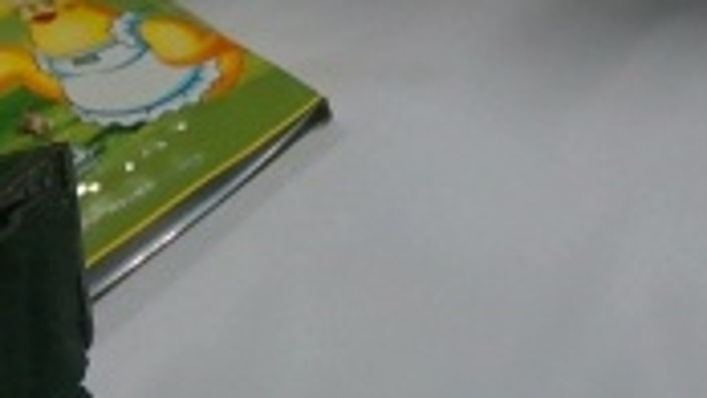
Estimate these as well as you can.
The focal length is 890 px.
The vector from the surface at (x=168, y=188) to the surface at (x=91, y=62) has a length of 0.053 m.
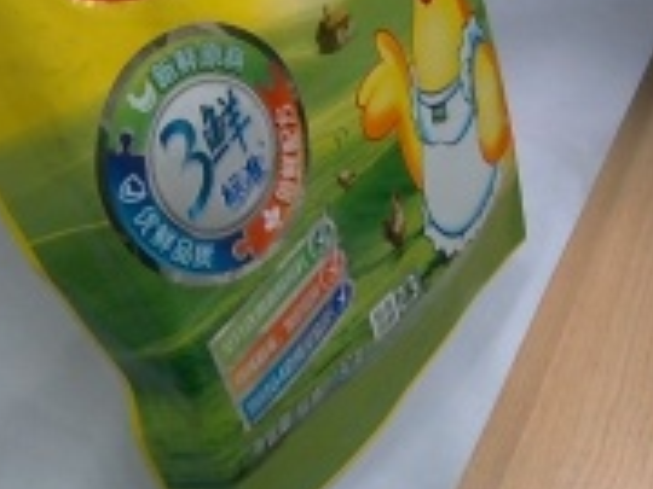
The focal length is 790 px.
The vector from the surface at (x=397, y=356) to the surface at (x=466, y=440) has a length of 0.029 m.
